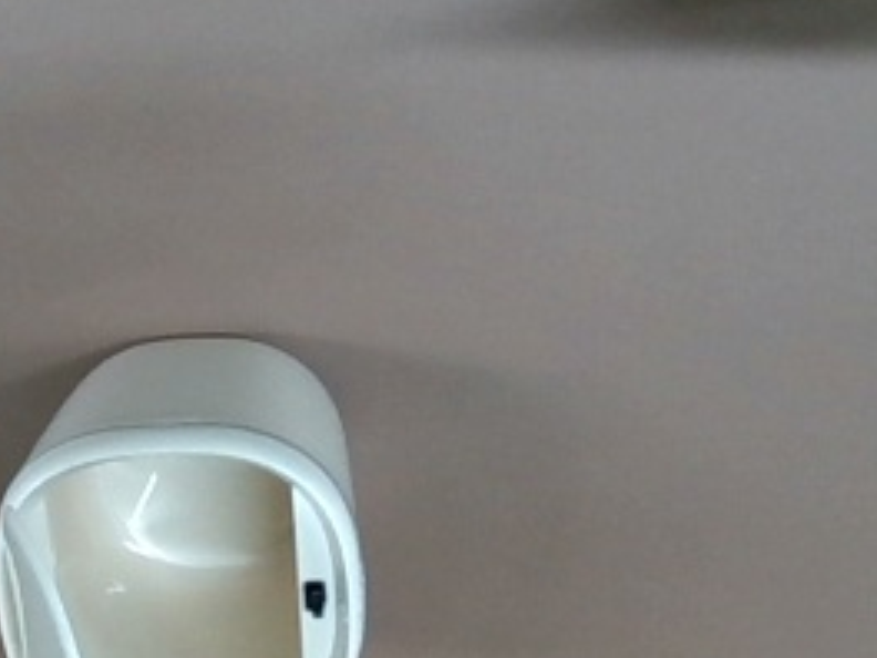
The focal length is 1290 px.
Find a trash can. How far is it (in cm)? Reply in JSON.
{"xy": [181, 593], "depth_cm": 58.8}
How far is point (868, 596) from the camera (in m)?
0.604
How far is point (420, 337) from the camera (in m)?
0.564
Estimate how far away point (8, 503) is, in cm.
45.4
